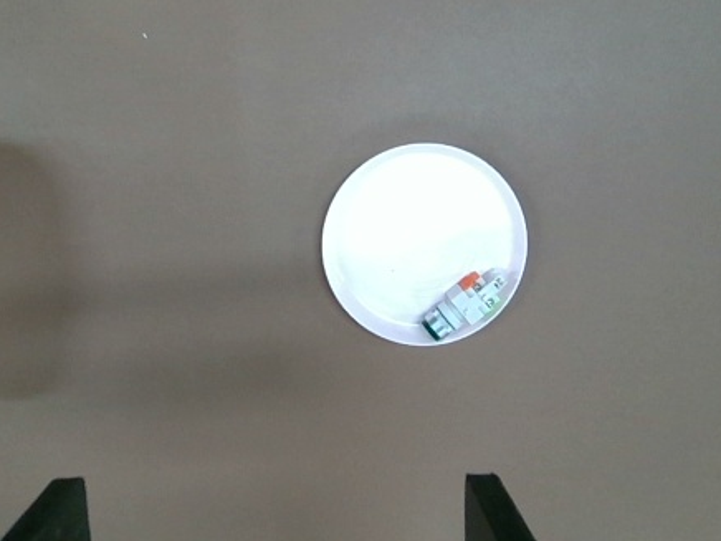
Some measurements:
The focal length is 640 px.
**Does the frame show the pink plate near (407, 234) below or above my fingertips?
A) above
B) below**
A)

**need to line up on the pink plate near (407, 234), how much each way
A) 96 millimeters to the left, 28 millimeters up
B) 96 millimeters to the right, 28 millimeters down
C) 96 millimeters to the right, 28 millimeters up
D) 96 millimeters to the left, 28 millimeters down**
C)

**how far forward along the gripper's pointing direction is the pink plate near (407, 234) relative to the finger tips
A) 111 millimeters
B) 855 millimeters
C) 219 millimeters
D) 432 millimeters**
D)

